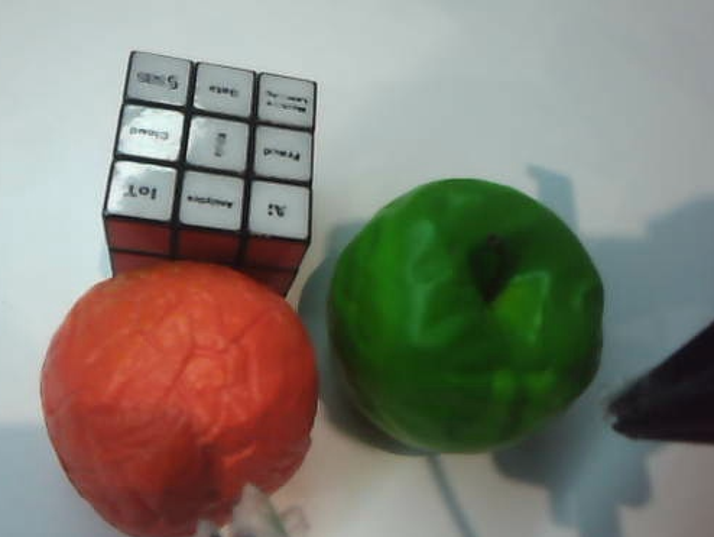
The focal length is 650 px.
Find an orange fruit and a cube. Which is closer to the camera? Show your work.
Orange fruit: at (181, 372), depth ≈ 14.7 cm
Cube: at (213, 155), depth ≈ 18.5 cm
Compare the depths: 14.7 < 18.5
Answer: orange fruit
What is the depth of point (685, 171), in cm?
29.6
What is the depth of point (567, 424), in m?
0.239
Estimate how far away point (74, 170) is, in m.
0.238
